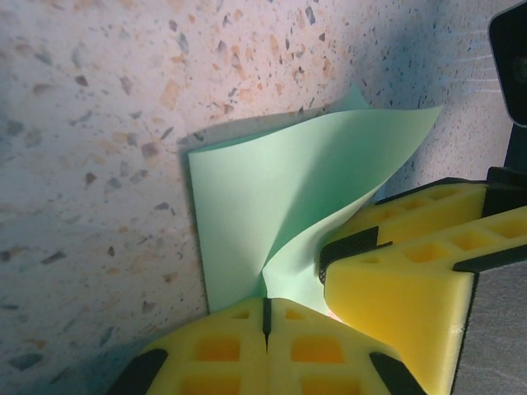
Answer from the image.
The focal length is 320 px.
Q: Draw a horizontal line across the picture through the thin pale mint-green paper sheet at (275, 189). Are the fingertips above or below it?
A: Below.
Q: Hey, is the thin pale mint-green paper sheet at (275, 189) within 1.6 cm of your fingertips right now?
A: No.
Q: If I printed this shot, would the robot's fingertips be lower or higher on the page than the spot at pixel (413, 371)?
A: Higher.
